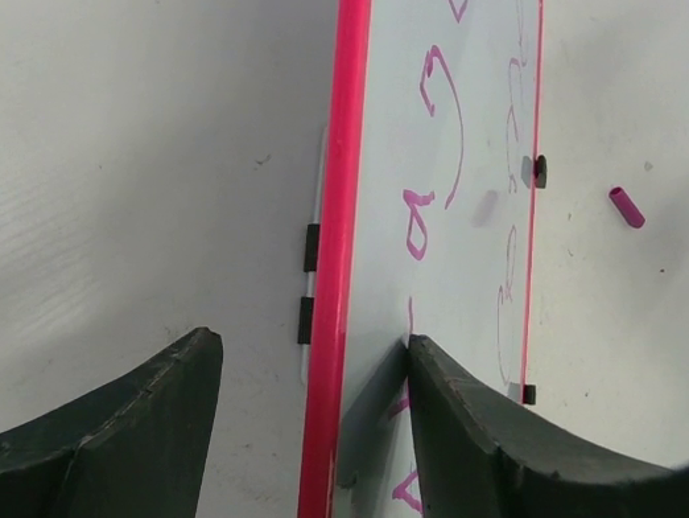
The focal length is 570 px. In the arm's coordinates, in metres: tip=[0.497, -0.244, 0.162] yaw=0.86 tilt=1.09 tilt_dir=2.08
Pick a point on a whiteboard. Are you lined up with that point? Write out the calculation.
Whiteboard: pixel (436, 107)
Going straight down, the gripper lands at: (309, 344)
Gap right in the image ~ 0.028 m
Gap up in the image ~ 0.064 m
Image right, in the arm's axes = (cos(yaw), sin(yaw)) = (cos(0.86), sin(0.86)) = (0.652, 0.758)
Image up, in the arm's axes = (-sin(yaw), cos(yaw)) = (-0.758, 0.652)
Move = gap right * image right + gap up * image up = 0.028 * (0.652, 0.758) + 0.064 * (-0.758, 0.652) = (-0.030, 0.063) m
Target = tip + move = (0.497, -0.244) + (-0.030, 0.063) = (0.467, -0.181) m
Distance to move = sqrt((-0.030)**2 + 0.063**2) = 0.070 m
Lined up (within 0.02 m)? 0.070 >= 0.02, so no
